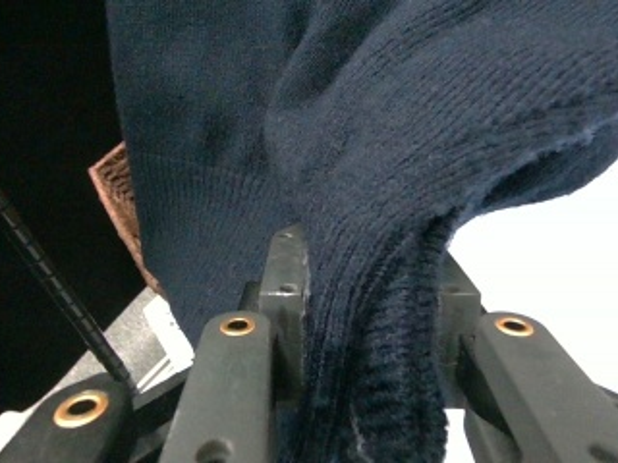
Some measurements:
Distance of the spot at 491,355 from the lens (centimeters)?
6.5 centimeters

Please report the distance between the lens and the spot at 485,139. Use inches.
3.0 inches

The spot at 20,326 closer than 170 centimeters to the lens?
yep

